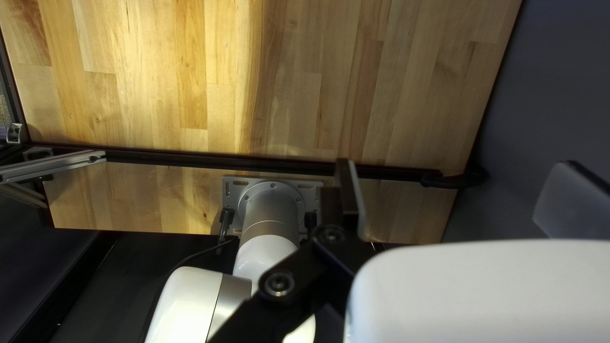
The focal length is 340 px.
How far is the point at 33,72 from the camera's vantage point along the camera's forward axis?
1.697ft

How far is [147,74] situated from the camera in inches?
20.86

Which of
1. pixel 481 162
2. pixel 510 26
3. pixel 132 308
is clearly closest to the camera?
pixel 510 26

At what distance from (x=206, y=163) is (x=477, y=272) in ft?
1.824

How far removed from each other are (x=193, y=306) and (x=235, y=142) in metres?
0.309

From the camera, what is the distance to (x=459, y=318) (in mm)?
62

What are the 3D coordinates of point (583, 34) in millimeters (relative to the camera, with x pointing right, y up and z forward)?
(352, 178, 424)

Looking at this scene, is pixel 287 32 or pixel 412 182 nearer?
pixel 287 32

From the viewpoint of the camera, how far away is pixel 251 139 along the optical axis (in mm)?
587

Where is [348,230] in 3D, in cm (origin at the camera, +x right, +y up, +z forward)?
(1.4, -1.7, 10.5)

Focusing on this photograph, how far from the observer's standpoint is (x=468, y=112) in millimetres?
593

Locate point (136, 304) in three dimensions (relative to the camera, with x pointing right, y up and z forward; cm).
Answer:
(-41.1, -31.5, 81.8)

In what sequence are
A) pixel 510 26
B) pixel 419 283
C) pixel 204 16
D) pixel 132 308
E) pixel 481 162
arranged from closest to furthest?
1. pixel 419 283
2. pixel 204 16
3. pixel 510 26
4. pixel 481 162
5. pixel 132 308

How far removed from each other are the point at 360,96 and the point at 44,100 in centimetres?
51.2

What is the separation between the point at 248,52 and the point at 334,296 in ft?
1.603

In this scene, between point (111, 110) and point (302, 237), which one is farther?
point (302, 237)

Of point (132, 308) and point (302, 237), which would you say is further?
point (132, 308)

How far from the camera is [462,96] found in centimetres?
58.0

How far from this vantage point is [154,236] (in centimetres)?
103.9

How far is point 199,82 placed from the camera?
0.541m

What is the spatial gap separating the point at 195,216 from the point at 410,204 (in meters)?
0.420

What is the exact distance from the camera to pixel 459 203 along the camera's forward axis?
661 millimetres

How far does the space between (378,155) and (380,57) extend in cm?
17.2
